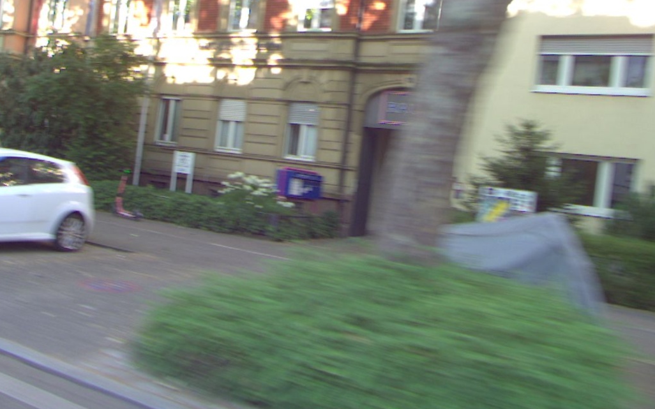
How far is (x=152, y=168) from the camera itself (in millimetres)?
20251

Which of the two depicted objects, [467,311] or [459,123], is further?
[459,123]

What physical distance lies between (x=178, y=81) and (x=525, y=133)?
10.7 meters

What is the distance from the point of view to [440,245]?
5827 millimetres

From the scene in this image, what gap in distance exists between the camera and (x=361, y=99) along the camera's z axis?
694 inches

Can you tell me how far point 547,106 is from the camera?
51.4 feet

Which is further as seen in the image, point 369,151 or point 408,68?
point 369,151

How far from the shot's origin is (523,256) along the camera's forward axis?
24.8 ft

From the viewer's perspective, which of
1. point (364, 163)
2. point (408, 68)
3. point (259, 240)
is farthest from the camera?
point (364, 163)

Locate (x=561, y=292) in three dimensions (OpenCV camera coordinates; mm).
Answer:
(2534, 920, 7288)

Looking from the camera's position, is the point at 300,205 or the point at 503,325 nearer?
the point at 503,325

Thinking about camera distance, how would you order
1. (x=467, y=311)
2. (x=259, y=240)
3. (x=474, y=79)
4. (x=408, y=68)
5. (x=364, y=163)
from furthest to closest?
(x=364, y=163) → (x=408, y=68) → (x=259, y=240) → (x=474, y=79) → (x=467, y=311)

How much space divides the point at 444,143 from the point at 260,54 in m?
14.0

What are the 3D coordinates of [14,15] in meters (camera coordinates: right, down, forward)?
(-12.10, -7.04, 23.00)

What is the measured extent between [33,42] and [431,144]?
17.8 meters

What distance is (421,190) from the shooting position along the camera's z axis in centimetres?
568

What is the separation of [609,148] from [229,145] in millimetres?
10329

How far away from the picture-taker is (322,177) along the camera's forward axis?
16.9 meters

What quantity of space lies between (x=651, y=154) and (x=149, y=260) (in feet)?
36.9

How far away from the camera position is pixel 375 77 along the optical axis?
17.5 meters

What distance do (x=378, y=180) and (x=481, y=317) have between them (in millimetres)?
14888

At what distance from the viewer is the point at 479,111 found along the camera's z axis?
5733mm

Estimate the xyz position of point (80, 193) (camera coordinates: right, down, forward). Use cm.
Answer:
(-400, -17, 981)
